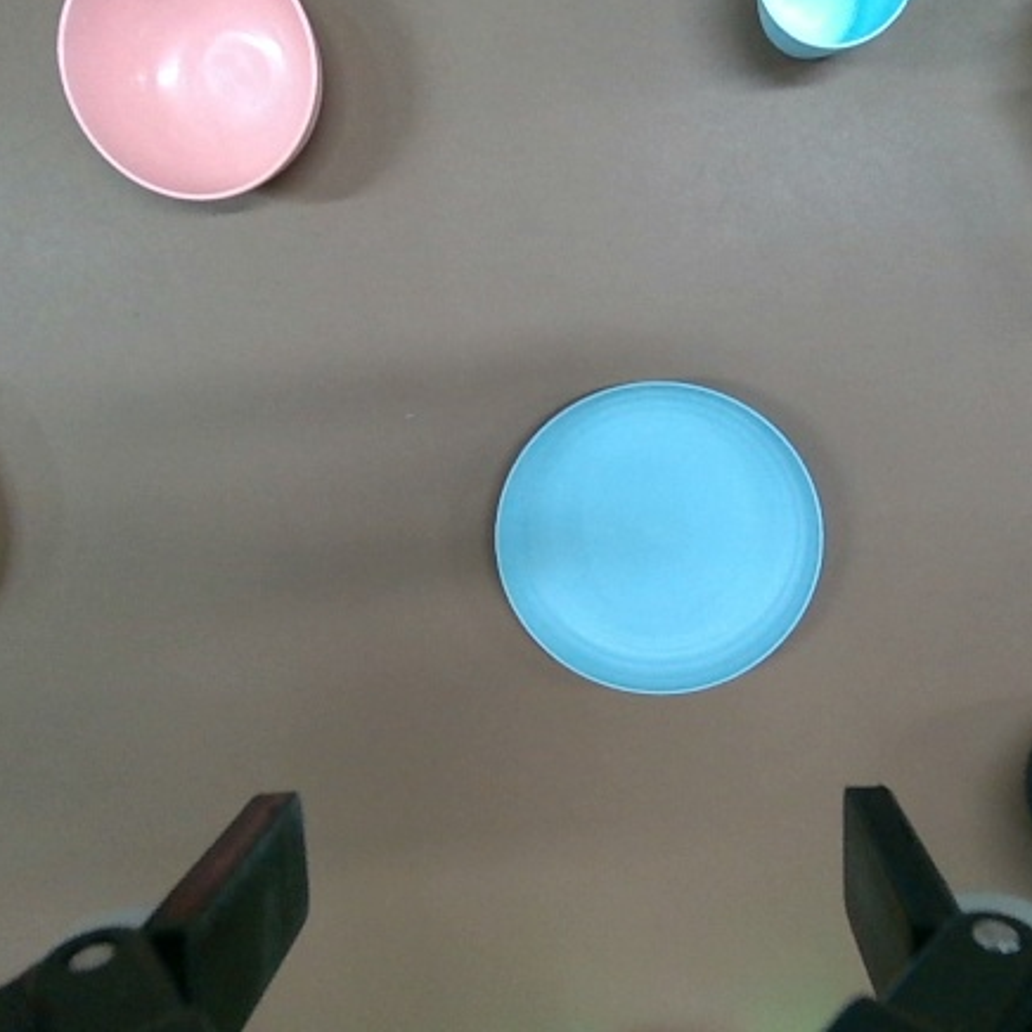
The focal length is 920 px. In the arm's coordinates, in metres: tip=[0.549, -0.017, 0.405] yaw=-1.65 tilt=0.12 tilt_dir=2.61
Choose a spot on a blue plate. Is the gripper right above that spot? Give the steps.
Blue plate: at (656, 536)
Going straight down, the gripper lands at: (648, 414)
Offset right in the picture ≈ 0.004 m
Offset up in the picture ≈ -0.078 m
Picture right, in the arm's axes = (cos(yaw), sin(yaw)) = (cos(-1.65), sin(-1.65)) = (-0.079, -0.997)
Picture up, in the arm's axes = (-sin(yaw), cos(yaw)) = (0.997, -0.079)
Move = offset right × picture right + offset up × picture up = 0.004 × (-0.079, -0.997) + (-0.078) × (0.997, -0.079) = (-0.078, 0.002) m
New position = tip + move = (0.549, -0.017) + (-0.078, 0.002) = (0.471, -0.015) m
Distance to move = √((-0.078)² + 0.002²) = 0.078 m
Lined up (within 0.02 m)? 0.078 ≥ 0.02, so no
